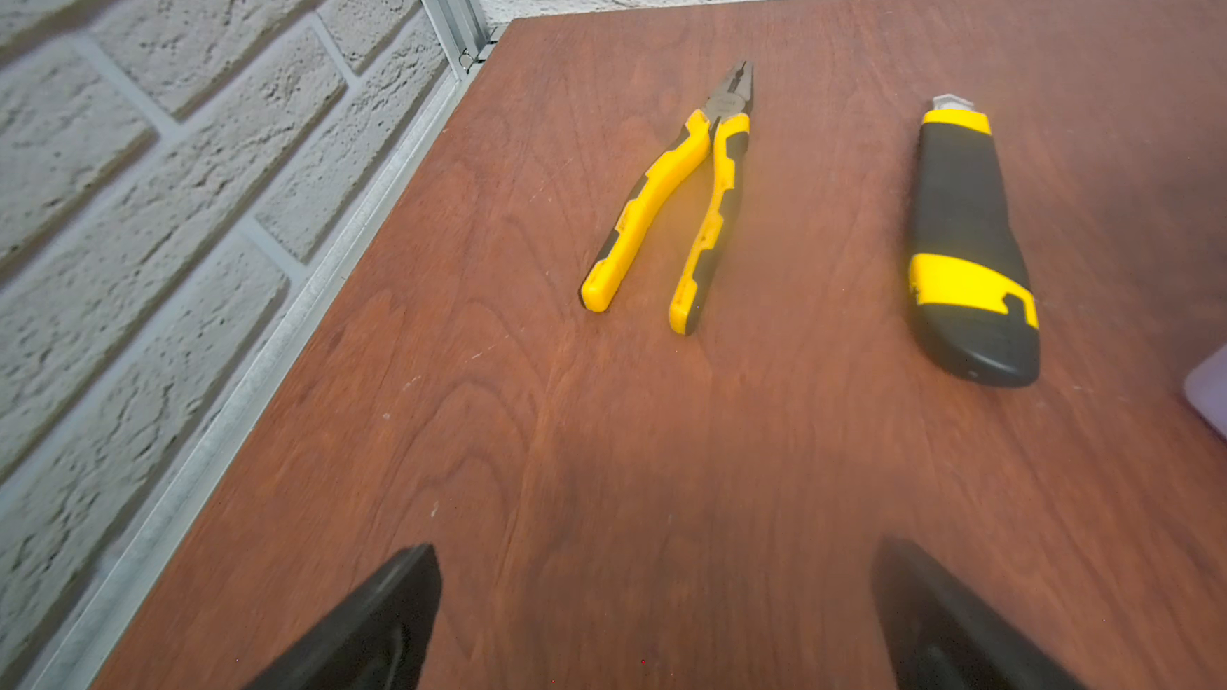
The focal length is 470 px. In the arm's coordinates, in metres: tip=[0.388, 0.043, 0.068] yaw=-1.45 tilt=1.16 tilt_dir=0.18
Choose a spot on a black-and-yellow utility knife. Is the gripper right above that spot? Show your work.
Black-and-yellow utility knife: at (975, 316)
Where the gripper would land: (689, 601)
Gap right in the picture ~ 0.103 m
Gap up in the picture ~ 0.073 m
Picture right, in the arm's axes = (cos(yaw), sin(yaw)) = (cos(-1.45), sin(-1.45)) = (0.121, -0.993)
Picture up, in the arm's axes = (-sin(yaw), cos(yaw)) = (0.993, 0.121)
Move = gap right * picture right + gap up * picture up = 0.103 * (0.121, -0.993) + 0.073 * (0.993, 0.121) = (0.085, -0.093) m
New position = tip + move = (0.388, 0.043) + (0.085, -0.093) = (0.473, -0.050) m
Distance to move = sqrt(0.085**2 + (-0.093)**2) = 0.126 m
Lined up (within 0.02 m)? 0.126 >= 0.02, so no
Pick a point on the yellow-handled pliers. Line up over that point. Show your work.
Yellow-handled pliers: at (714, 132)
Where the gripper would land: (689, 601)
Gap right in the picture ~ 0.023 m
Gap up in the picture ~ 0.188 m
Picture right, in the arm's axes = (cos(yaw), sin(yaw)) = (cos(-1.45), sin(-1.45)) = (0.121, -0.993)
Picture up, in the arm's axes = (-sin(yaw), cos(yaw)) = (0.993, 0.121)
Move = gap right * picture right + gap up * picture up = 0.023 * (0.121, -0.993) + 0.188 * (0.993, 0.121) = (0.189, 0.000) m
New position = tip + move = (0.388, 0.043) + (0.189, 0.000) = (0.577, 0.043) m
Distance to move = sqrt(0.189**2 + 0.000**2) = 0.189 m
Lined up before moving (within 0.02 m)? 0.189 >= 0.02, so no
